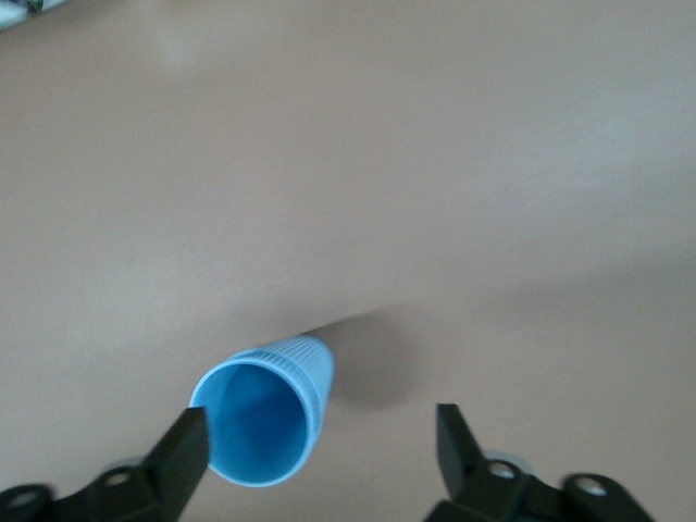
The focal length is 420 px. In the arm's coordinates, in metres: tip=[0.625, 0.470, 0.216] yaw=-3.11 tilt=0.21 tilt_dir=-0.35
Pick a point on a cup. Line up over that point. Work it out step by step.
Cup: pixel (264, 397)
Spot straight below the gripper: (384, 320)
Gap right in the picture ≈ -0.093 m
Gap up in the picture ≈ -0.055 m
Picture right, in the arm's axes = (cos(yaw), sin(yaw)) = (cos(-3.11), sin(-3.11)) = (-1.000, -0.032)
Picture up, in the arm's axes = (-sin(yaw), cos(yaw)) = (0.032, -1.000)
Move = gap right · picture right + gap up · picture up = -0.093 · (-1.000, -0.032) + (-0.055) · (0.032, -1.000) = (0.091, 0.058) m
New position = tip + move = (0.625, 0.470) + (0.091, 0.058) = (0.716, 0.528) m
Length of the move = √(0.091² + 0.058²) = 0.108 m
Lined up already (within 0.02 m)? 0.108 ≥ 0.02, so no
